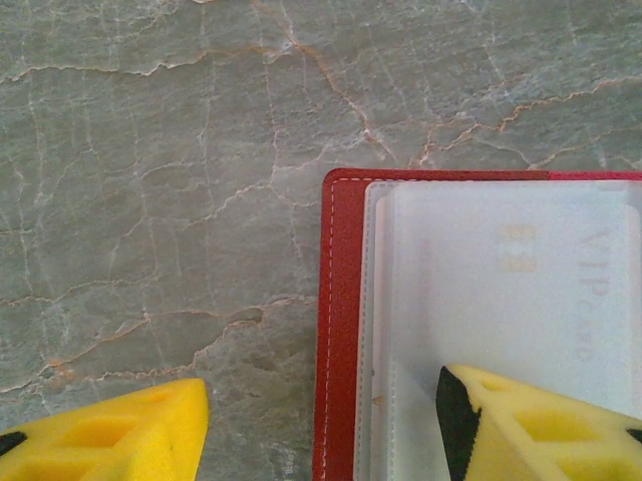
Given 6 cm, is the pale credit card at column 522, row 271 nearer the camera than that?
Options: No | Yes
No
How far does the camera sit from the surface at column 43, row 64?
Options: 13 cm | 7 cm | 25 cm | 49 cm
13 cm
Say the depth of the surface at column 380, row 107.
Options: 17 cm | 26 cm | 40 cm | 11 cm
11 cm
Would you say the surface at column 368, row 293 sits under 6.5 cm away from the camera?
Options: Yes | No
No
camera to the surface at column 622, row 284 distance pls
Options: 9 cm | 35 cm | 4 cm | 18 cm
9 cm
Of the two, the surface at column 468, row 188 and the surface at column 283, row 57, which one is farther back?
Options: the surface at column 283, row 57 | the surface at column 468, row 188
the surface at column 283, row 57
